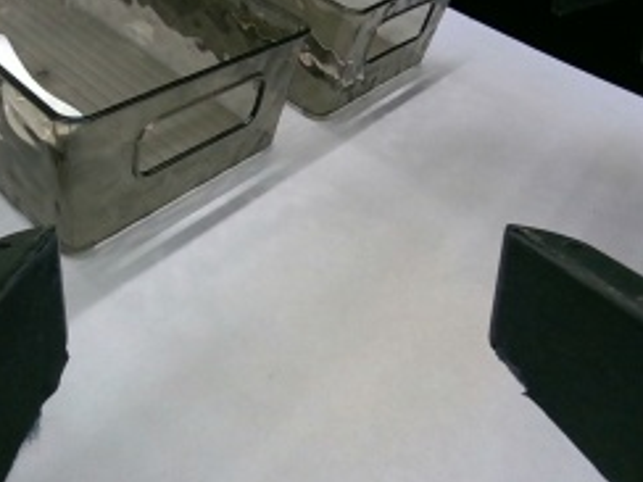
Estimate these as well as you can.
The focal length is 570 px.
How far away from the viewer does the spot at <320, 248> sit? 29.5 cm
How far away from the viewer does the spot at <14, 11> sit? 36.0 cm
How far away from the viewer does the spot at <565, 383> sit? 8.5 cm
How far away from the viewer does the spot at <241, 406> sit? 22.2 cm
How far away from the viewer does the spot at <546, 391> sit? 8.9 cm
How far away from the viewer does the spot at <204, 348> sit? 23.4 cm
